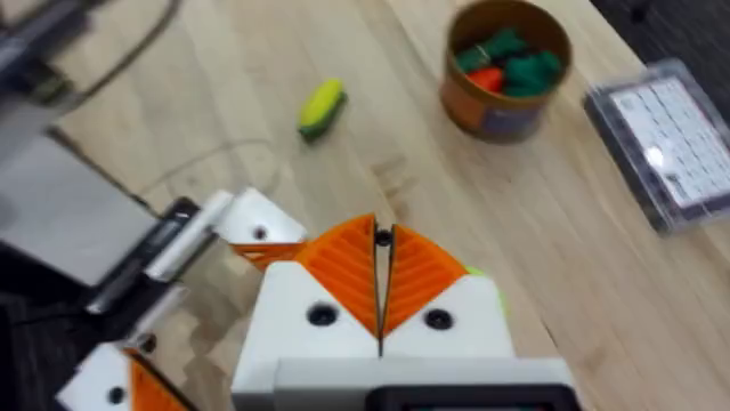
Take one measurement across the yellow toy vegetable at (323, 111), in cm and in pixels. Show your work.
Physical size: about 3.5 cm
Opposite edges: (308, 101), (333, 118)
Size in pixels = sqrt((333 - 308)^2 + (118 - 101)^2) = 30 px
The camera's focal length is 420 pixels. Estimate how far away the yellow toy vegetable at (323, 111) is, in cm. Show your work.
Depth = focal length * physical size / size in pixels = 420 * 3.5 / 30 = 49.0 cm
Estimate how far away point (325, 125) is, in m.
0.510
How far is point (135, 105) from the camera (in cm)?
53.0
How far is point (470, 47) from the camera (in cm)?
51.8
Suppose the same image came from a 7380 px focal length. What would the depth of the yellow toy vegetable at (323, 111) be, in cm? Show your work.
Depth = focal length * physical size / size in pixels = 7380 * 3.5 / 30 = 861.0 cm
